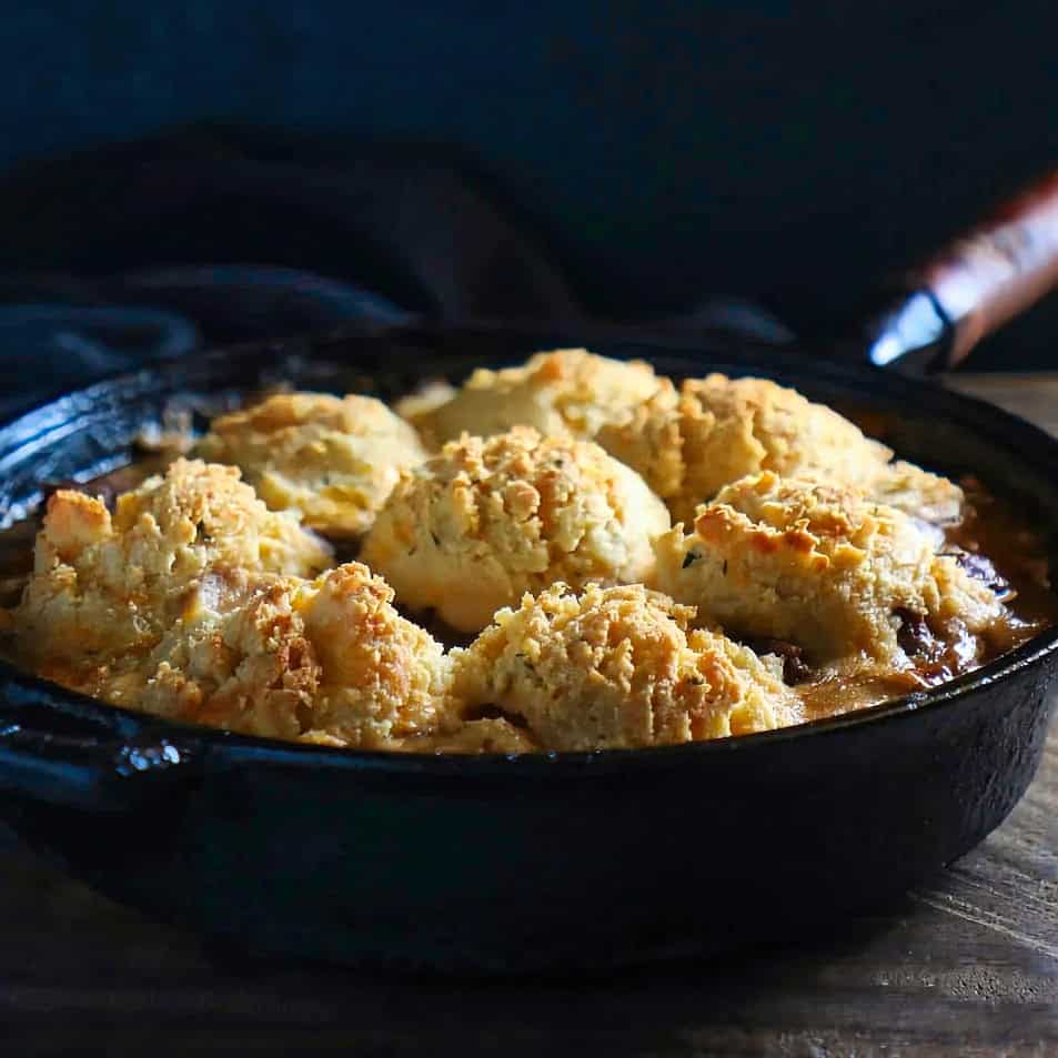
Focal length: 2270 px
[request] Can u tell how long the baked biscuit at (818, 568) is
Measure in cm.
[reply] 7.9
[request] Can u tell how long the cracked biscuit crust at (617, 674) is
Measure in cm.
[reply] 7.1
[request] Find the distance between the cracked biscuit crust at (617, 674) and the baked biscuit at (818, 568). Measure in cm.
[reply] 6.8
